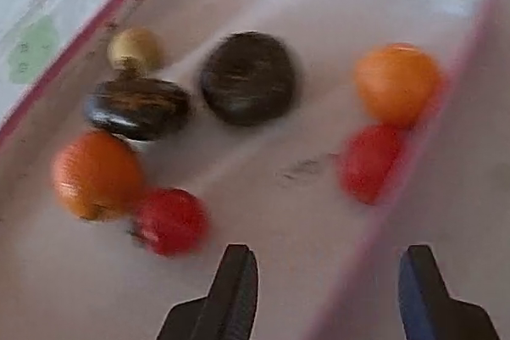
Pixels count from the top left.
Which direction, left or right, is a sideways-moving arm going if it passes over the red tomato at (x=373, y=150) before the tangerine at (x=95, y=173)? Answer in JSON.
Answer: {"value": "left"}
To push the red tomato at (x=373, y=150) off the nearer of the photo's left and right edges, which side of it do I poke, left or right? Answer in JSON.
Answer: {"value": "left"}
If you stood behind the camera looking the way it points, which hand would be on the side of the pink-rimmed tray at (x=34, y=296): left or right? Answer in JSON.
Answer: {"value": "left"}
